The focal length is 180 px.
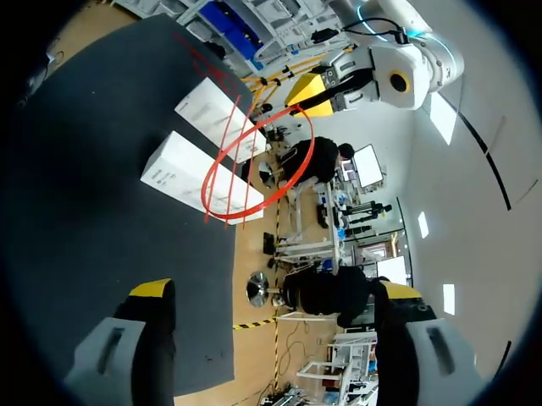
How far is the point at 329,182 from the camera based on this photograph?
1981mm

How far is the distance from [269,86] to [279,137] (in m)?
1.008

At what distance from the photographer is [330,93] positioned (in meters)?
0.164

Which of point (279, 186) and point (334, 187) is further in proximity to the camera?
point (279, 186)

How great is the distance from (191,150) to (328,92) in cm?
24.3

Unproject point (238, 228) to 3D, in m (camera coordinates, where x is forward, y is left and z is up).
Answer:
(1.638, 0.347, -0.205)

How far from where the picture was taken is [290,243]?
85.75 inches

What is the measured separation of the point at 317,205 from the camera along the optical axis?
400.4cm

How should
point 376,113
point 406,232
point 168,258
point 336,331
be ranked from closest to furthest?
point 168,258 → point 376,113 → point 336,331 → point 406,232

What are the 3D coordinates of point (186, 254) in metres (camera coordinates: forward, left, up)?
(0.343, 0.192, -0.102)

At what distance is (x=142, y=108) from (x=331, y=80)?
40.9 cm

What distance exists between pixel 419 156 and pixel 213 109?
409.1cm

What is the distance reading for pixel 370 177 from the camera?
85.03 inches

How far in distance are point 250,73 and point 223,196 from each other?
2.271m

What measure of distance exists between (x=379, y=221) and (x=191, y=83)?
5.635 metres

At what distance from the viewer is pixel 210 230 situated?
41.8 cm

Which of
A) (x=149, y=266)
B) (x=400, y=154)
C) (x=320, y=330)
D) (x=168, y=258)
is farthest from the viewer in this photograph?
(x=400, y=154)

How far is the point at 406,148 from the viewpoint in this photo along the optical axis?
10.074ft

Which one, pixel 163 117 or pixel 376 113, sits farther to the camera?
pixel 376 113

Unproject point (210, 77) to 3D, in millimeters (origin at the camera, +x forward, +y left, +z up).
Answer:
(519, 250, 498)

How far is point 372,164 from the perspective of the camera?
2.172 meters

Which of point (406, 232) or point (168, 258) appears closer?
point (168, 258)

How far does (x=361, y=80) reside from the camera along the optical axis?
15.8 cm
